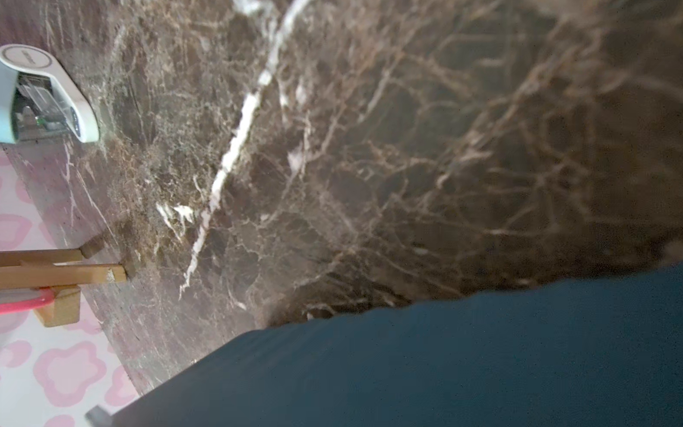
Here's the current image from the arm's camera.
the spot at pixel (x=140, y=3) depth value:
12.8 cm.
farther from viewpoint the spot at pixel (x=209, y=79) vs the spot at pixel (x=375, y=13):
The spot at pixel (x=209, y=79).
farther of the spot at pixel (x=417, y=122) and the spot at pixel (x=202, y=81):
The spot at pixel (x=202, y=81).
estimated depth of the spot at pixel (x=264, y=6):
8.8 cm.
